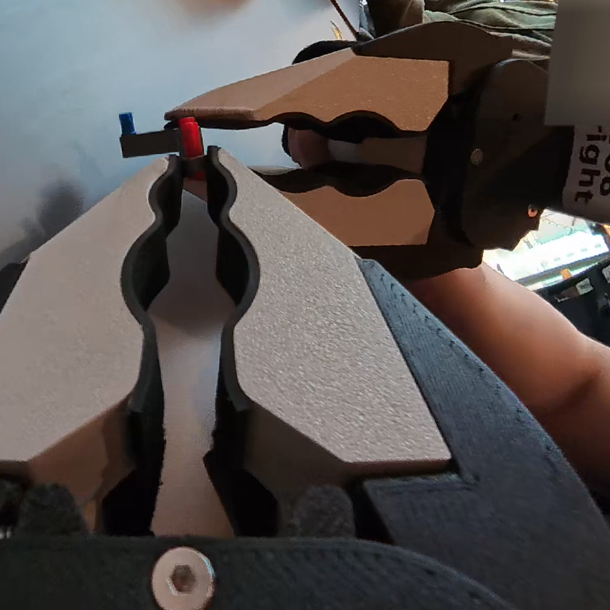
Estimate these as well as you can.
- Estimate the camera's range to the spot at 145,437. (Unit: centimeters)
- Around 8 cm.
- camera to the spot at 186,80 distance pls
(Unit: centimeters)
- Estimated at 26 cm.
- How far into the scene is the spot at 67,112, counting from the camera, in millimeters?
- It's 178 mm away.
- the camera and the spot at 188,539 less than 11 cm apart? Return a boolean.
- true
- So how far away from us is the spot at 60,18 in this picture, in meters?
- Its depth is about 0.19 m.
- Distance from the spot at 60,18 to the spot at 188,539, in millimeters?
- Roughly 214 mm.
